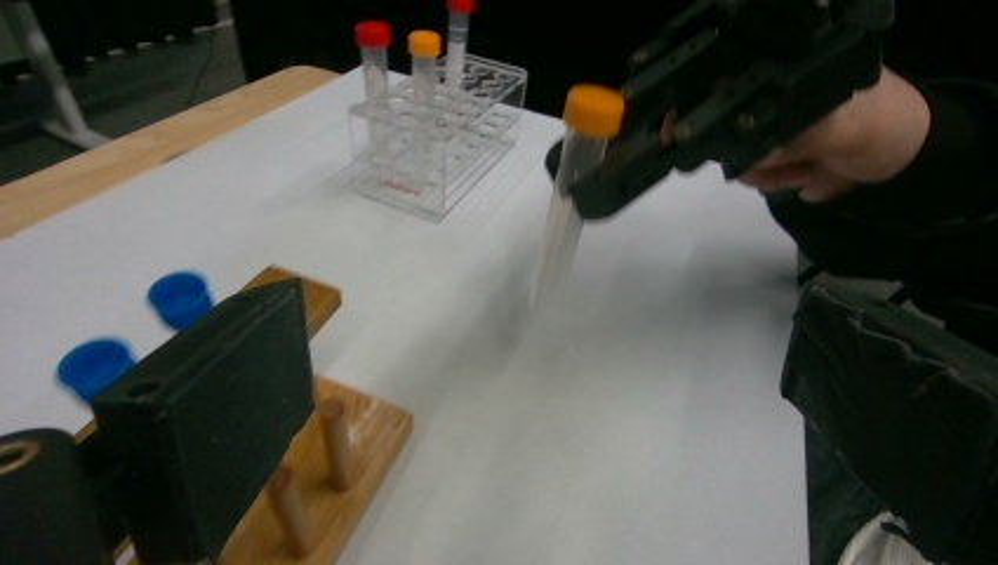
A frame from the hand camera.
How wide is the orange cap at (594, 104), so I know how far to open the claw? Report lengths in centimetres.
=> 2.0
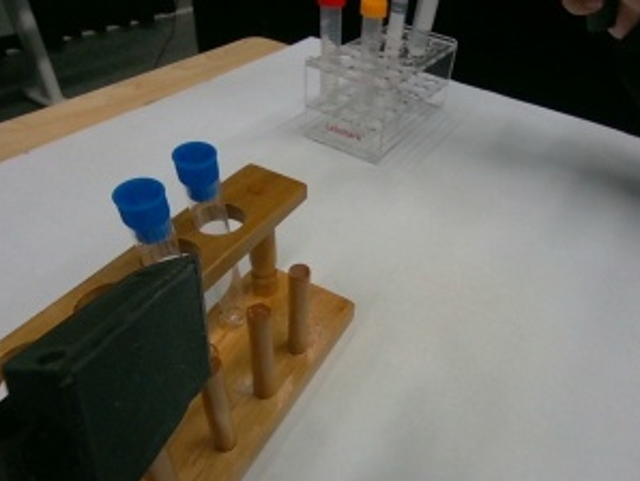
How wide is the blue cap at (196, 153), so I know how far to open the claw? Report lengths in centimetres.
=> 1.4
